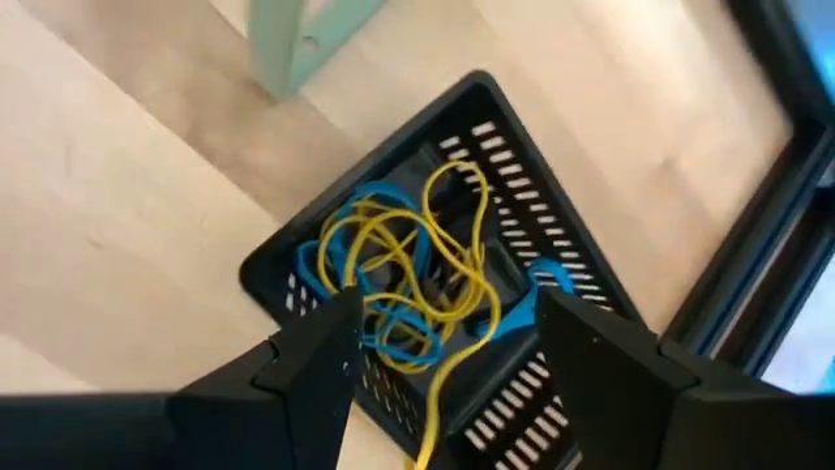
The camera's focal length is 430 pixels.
**Question:** How much further along its pointing direction must the tool tip go to reach the level of the black slotted basket at pixel column 431, row 248 in mm? A rough figure will do.
**Answer:** 84

**Question:** How far to the side of the end effector does the black slotted basket at pixel column 431, row 248 lie in mm? A rough figure will do.
**Answer:** 4 to the left

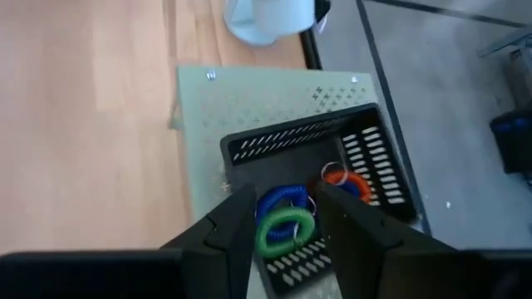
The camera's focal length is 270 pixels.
**Question:** How much further along its pointing direction must the tool tip go to reach the level of the pale green perforated stand at pixel column 208, row 142 in mm? A rough figure will do.
**Answer:** 120

**Question:** How far to the side of the end effector does the pale green perforated stand at pixel column 208, row 142 lie in mm? A rough figure will do.
**Answer:** 59 to the left

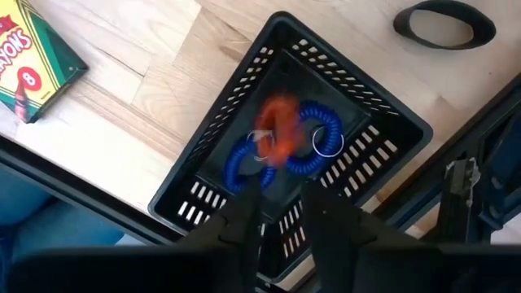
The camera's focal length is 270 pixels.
**Question:** How much further along its pointing direction must the tool tip go to reach the level of the blue coil at pixel column 301, row 166 in mm? A rough figure will do.
**Answer:** 95

**Question:** How far to the side of the end effector does the black basket at pixel column 195, row 199 lie in mm? A rough figure will do.
**Answer:** 61 to the left

